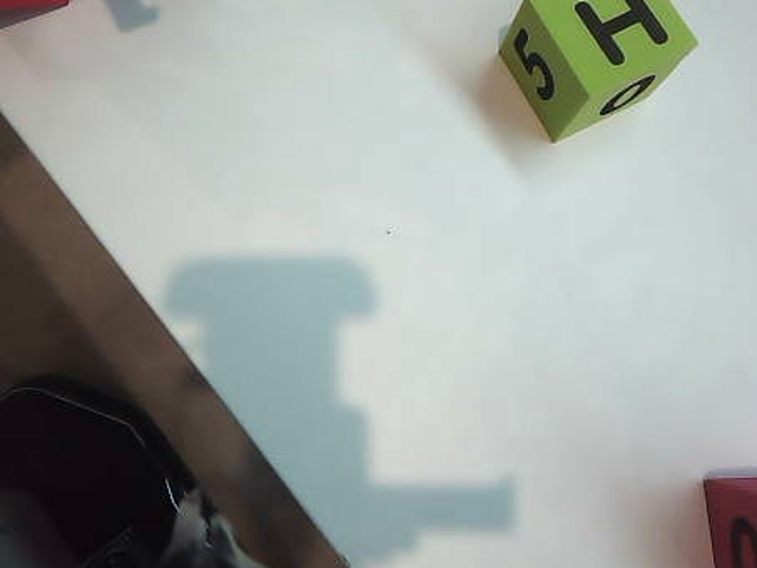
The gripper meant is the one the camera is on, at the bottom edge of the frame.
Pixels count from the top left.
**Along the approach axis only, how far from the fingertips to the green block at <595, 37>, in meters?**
Approx. 0.246 m.

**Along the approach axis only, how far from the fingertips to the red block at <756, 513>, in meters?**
Approx. 0.127 m.

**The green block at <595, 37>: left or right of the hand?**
Right.

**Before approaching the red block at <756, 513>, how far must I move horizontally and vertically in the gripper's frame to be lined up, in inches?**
Right: 7.1 in, then down: 5.7 in.

